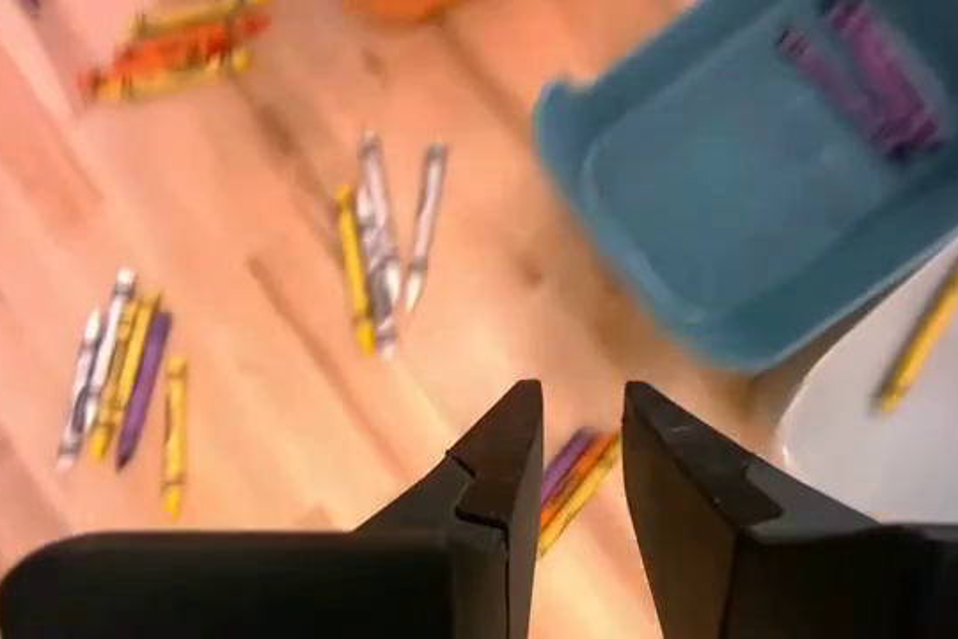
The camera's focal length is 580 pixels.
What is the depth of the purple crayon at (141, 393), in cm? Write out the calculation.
Actual size ≈ 9.2 cm
Edges: (121, 466), (164, 312)
Size in the image = √((164 - 121)² + (466 - 312)²) = 160 px
Distance from the camera = focal length × actual size / size in the image = 580 × 9.2 / 160 = 33.4 cm
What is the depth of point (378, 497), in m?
0.316
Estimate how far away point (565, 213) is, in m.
0.307
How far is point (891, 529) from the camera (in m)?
0.041
